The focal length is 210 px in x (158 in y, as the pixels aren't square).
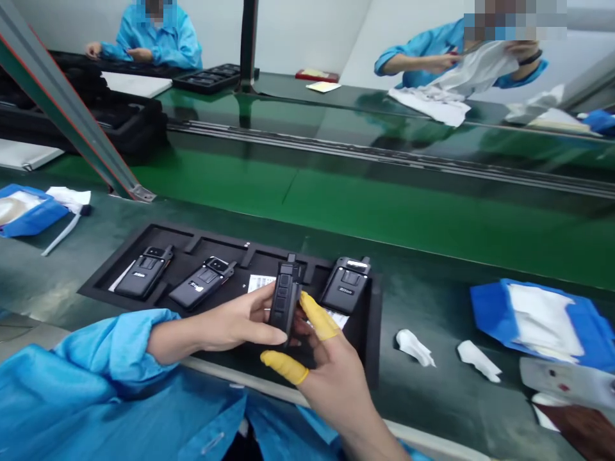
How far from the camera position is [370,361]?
1.096 feet

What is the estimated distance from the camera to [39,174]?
0.384m

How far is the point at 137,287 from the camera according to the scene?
0.283 m

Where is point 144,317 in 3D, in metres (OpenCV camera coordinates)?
(-0.187, 0.137, 0.197)

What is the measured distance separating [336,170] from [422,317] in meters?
1.345

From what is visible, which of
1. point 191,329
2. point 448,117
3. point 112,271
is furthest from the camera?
point 448,117

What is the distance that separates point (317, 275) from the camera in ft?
1.324

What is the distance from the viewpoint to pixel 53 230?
0.319m

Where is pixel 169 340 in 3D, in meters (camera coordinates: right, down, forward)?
(-0.144, 0.158, 0.186)

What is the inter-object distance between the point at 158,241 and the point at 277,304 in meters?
0.320

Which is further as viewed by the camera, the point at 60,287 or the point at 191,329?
the point at 60,287

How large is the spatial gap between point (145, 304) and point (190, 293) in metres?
0.078

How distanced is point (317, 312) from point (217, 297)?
191 mm

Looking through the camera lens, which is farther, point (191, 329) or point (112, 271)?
point (112, 271)

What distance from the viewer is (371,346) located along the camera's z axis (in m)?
0.348

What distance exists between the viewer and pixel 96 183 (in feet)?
1.358

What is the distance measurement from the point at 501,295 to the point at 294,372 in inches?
16.10

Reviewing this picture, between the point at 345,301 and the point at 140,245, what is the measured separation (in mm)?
409

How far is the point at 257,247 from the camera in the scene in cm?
39.7

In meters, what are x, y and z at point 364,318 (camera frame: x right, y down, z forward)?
(0.088, 0.193, 0.380)

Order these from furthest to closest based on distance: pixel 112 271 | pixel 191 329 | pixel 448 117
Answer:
pixel 448 117 > pixel 112 271 > pixel 191 329

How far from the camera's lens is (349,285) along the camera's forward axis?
0.378m

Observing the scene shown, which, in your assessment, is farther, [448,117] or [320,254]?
[448,117]
